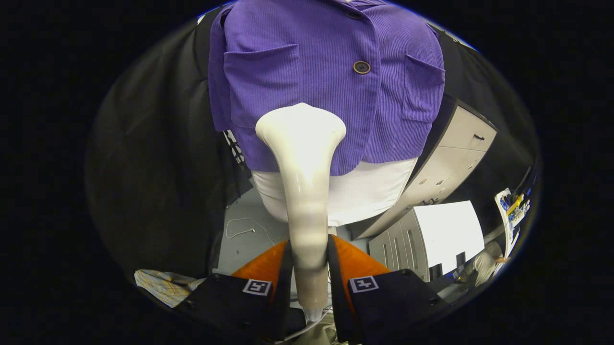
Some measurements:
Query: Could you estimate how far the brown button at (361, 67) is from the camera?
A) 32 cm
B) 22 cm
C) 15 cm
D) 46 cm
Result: C
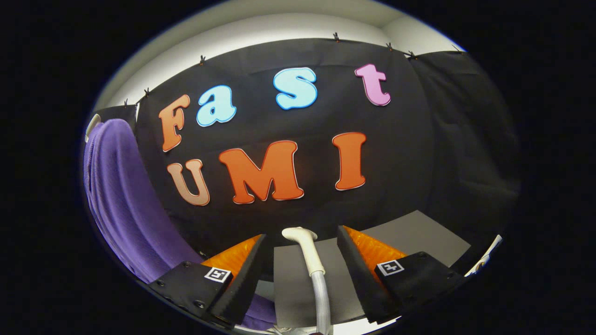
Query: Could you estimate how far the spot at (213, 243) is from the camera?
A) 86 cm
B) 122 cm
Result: A
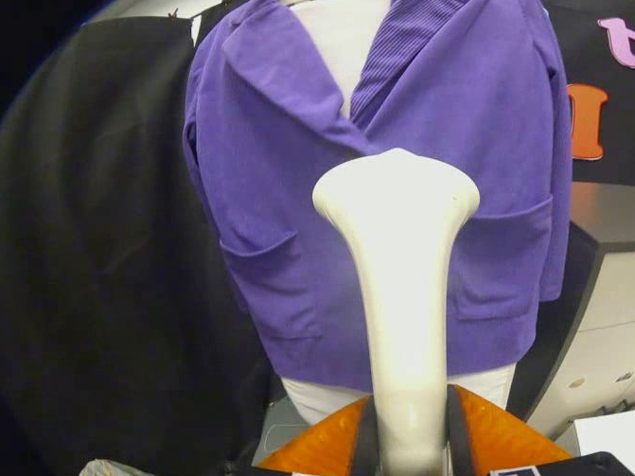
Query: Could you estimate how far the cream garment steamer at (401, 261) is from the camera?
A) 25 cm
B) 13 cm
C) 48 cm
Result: B
